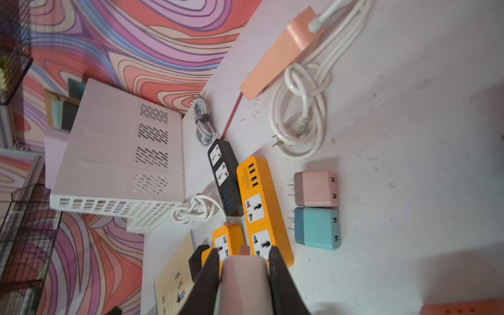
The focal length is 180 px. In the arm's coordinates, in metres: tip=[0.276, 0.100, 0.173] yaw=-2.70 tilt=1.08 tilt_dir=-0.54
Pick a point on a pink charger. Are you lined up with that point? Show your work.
Pink charger: pixel (314, 188)
Spot straight below the gripper: (349, 243)
Error right in the image: about -0.022 m
Error up in the image: about 0.058 m
Image right, in the arm's axes = (cos(yaw), sin(yaw)) = (cos(-2.70), sin(-2.70)) = (-0.904, -0.427)
Image up, in the arm's axes = (-sin(yaw), cos(yaw)) = (0.427, -0.904)
Move = error right * image right + error up * image up = -0.022 * (-0.904, -0.427) + 0.058 * (0.427, -0.904) = (0.045, -0.043) m
Goal = tip + move = (0.276, 0.100) + (0.045, -0.043) = (0.321, 0.057) m
Distance to move = sqrt(0.045^2 + (-0.043)^2) = 0.062 m
Lined up (within 0.02 m)? 0.062 >= 0.02, so no
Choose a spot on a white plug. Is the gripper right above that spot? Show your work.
White plug: pixel (242, 281)
Spot straight below the gripper: (349, 243)
Error right in the image: about 0.017 m (measured parallel to the ground, though from here the point appears left of the landing spot)
Error up in the image: about -0.005 m
Image right, in the arm's axes = (cos(yaw), sin(yaw)) = (cos(-2.70), sin(-2.70)) = (-0.904, -0.427)
Image up, in the arm's axes = (-sin(yaw), cos(yaw)) = (0.427, -0.904)
Move = error right * image right + error up * image up = 0.017 * (-0.904, -0.427) + (-0.005) * (0.427, -0.904) = (-0.018, -0.003) m
Goal = tip + move = (0.276, 0.100) + (-0.018, -0.003) = (0.258, 0.097) m
Distance to move = sqrt((-0.018)^2 + (-0.003)^2) = 0.018 m
Lined up (within 0.02 m)? 0.018 < 0.02, so yes
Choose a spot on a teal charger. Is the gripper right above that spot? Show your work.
Teal charger: pixel (316, 228)
Spot straight below the gripper: (349, 243)
Error right in the image: about -0.026 m
Error up in the image: about 0.015 m
Image right, in the arm's axes = (cos(yaw), sin(yaw)) = (cos(-2.70), sin(-2.70)) = (-0.904, -0.427)
Image up, in the arm's axes = (-sin(yaw), cos(yaw)) = (0.427, -0.904)
Move = error right * image right + error up * image up = -0.026 * (-0.904, -0.427) + 0.015 * (0.427, -0.904) = (0.030, -0.002) m
Goal = tip + move = (0.276, 0.100) + (0.030, -0.002) = (0.306, 0.098) m
Distance to move = sqrt(0.030^2 + (-0.002)^2) = 0.030 m
Lined up (within 0.02 m)? 0.030 >= 0.02, so no
